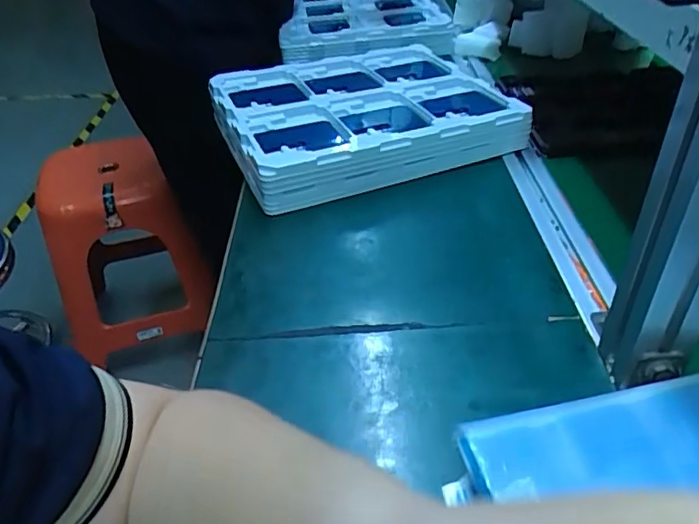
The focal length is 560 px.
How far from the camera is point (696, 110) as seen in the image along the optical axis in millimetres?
281

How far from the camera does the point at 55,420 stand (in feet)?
0.74

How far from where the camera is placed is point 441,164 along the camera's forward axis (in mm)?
621

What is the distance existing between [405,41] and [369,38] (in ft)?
0.19

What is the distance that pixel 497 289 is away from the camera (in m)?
0.49

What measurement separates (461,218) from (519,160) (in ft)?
0.44

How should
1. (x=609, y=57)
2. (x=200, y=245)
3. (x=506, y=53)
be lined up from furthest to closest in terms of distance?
1. (x=200, y=245)
2. (x=506, y=53)
3. (x=609, y=57)

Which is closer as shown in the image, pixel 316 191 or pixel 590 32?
pixel 316 191

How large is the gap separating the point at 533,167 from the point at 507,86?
0.19m

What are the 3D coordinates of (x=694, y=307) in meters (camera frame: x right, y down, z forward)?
(0.210, 0.028, 0.343)

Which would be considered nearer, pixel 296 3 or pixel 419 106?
pixel 419 106

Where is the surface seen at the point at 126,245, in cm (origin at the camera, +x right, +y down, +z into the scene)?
(-58.0, -4.4, 146.1)

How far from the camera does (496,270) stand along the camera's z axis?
0.51m

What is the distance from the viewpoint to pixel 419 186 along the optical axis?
61.1cm

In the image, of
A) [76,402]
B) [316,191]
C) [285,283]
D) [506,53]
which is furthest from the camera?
[506,53]

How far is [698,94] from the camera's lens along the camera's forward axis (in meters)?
0.28

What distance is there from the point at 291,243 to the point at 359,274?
0.275ft

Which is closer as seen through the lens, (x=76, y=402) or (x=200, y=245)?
(x=76, y=402)

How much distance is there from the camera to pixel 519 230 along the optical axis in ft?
1.78

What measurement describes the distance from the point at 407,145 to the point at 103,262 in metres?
1.18

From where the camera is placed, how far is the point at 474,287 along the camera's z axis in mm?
494

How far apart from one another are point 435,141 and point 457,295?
20.0cm

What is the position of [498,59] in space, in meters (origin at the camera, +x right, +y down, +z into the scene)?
(0.241, -0.327, 0.909)
